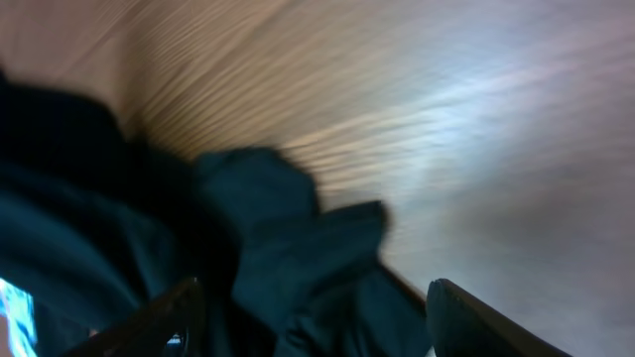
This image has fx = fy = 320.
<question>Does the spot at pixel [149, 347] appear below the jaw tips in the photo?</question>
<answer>yes</answer>
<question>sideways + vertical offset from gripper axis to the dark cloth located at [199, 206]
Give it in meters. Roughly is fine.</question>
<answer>0.12 to the left and 0.09 down</answer>
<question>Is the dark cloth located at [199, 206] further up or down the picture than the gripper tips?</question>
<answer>up</answer>
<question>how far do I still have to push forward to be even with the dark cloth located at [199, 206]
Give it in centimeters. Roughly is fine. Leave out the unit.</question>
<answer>22</answer>
